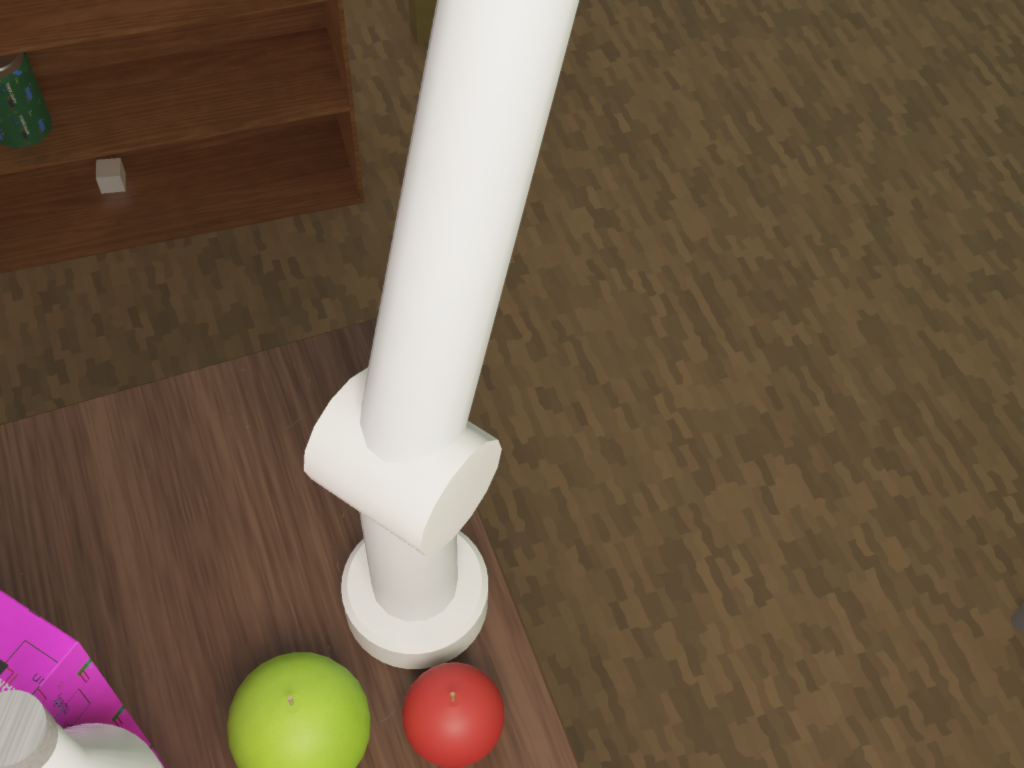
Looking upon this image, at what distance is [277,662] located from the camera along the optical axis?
2.516ft

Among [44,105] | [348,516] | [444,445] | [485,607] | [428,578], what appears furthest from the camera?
[44,105]

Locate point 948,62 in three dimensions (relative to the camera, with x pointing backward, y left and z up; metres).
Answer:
(-2.185, -0.727, 0.535)

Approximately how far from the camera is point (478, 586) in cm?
82.9

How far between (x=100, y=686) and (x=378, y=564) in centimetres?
16.9

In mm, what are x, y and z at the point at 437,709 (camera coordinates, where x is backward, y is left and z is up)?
(-765, 43, -190)

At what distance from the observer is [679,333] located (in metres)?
1.88

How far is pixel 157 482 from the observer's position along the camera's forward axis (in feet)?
2.96

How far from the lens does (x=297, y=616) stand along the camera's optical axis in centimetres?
85.2

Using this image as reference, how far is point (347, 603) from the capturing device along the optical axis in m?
0.82

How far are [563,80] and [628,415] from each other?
63.8 centimetres

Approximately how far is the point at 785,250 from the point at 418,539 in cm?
140.9

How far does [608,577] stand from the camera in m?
1.68

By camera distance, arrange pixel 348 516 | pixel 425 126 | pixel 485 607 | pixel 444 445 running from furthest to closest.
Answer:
1. pixel 348 516
2. pixel 485 607
3. pixel 444 445
4. pixel 425 126

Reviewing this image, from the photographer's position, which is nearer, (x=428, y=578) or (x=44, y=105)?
(x=428, y=578)

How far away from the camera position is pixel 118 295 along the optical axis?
1892mm

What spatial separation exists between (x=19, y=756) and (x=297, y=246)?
1.49 metres

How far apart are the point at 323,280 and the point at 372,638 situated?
1162mm

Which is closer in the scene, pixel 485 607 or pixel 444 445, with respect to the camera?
pixel 444 445

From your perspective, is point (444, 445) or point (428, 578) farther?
point (428, 578)

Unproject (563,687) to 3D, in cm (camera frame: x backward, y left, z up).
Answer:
(-160.1, -6.3, -37.0)

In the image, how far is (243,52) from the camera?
6.133ft

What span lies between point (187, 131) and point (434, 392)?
127.9 centimetres
